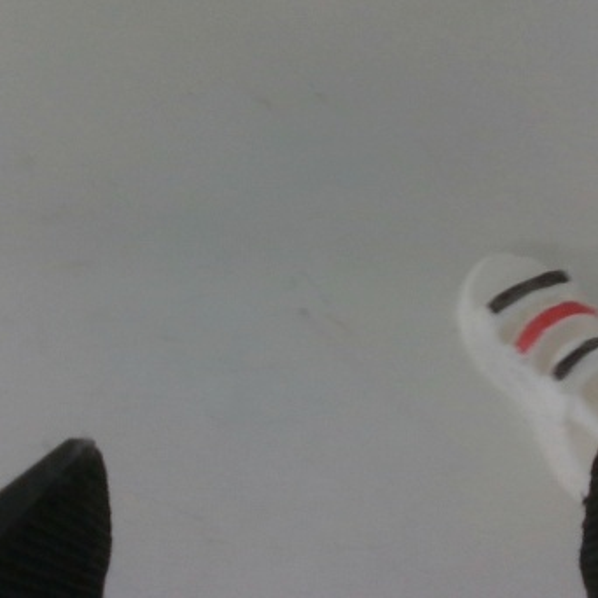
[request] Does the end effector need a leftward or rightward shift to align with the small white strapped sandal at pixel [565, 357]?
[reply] Right.
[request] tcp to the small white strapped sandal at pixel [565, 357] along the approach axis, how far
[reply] 20.3 centimetres.
